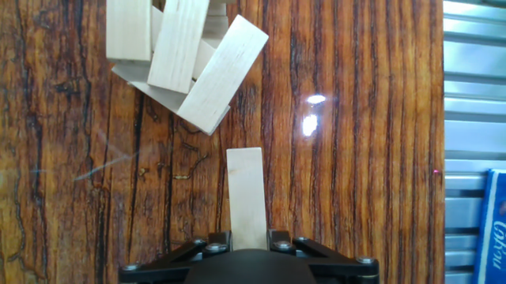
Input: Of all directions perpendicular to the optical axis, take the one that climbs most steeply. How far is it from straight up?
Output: 78°
